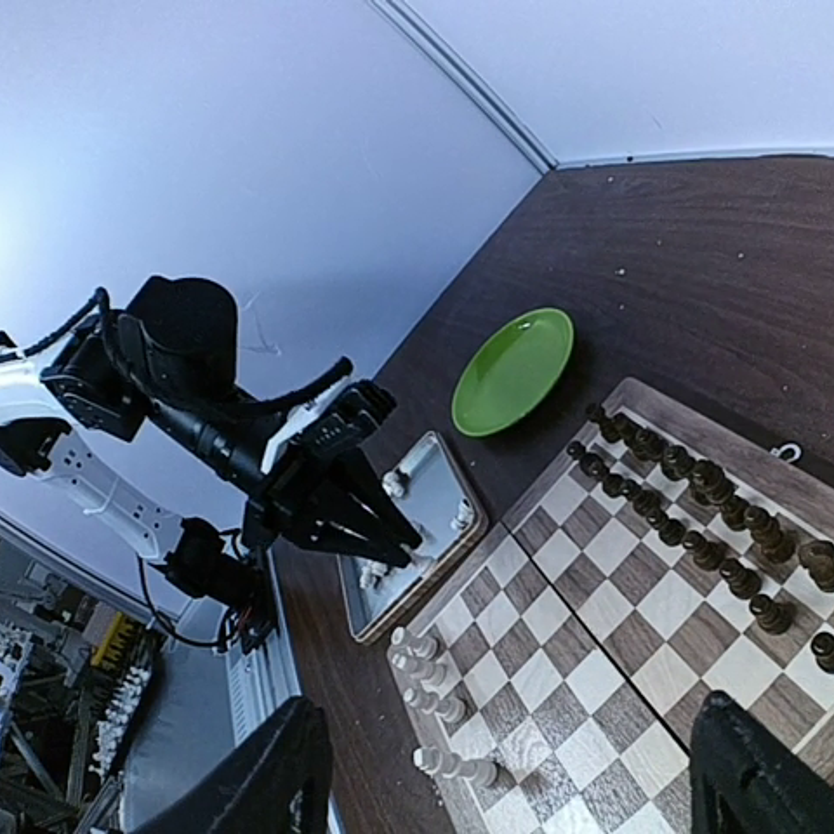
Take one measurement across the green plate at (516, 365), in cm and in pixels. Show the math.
Real span ≈ 15.1 cm
Edges: (457, 427), (567, 317)
Span in the image = √((567 - 457)² + (427 - 317)²) = 156 px
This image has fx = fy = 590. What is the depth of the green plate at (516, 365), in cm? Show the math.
Distance = focal length · real span / span in the image = 590 · 15.1 / 156 = 57.1 cm
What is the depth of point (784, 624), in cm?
24.0
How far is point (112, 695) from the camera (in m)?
0.88
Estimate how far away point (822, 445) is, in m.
0.31
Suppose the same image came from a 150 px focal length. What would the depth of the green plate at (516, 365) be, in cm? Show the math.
Distance = focal length · real span / span in the image = 150 · 15.1 / 156 = 14.5 cm
